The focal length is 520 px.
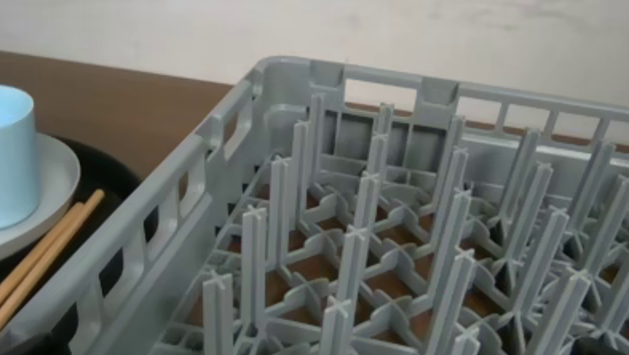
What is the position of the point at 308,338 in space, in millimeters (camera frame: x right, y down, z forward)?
(-3, 92, 298)

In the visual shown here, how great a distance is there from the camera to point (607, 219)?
1.212ft

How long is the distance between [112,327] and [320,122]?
25.0 centimetres

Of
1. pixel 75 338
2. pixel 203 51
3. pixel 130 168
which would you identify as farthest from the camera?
pixel 203 51

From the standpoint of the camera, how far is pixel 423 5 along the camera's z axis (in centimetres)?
56.4

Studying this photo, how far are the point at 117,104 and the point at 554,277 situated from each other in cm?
46.9

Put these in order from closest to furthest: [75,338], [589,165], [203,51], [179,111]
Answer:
[75,338] < [589,165] < [179,111] < [203,51]

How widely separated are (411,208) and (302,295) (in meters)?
0.144

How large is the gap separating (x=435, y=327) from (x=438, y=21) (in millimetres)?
387

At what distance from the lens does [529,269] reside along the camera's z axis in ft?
1.097

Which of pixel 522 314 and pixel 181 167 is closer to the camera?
pixel 181 167

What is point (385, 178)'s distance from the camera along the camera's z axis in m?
0.463

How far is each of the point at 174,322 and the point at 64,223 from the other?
136 mm

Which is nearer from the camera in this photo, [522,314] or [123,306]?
[123,306]

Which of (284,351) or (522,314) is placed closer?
(284,351)

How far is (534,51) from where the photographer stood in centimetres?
56.6

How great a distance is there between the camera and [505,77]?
1.919 feet

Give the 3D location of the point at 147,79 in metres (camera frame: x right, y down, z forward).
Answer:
(-0.208, -0.123, 0.645)

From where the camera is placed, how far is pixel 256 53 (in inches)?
24.62

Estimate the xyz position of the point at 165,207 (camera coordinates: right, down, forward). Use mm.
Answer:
(-83, 16, 290)

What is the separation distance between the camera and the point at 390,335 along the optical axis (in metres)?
0.312

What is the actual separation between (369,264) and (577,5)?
378 mm

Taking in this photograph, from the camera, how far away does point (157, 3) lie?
2.027ft
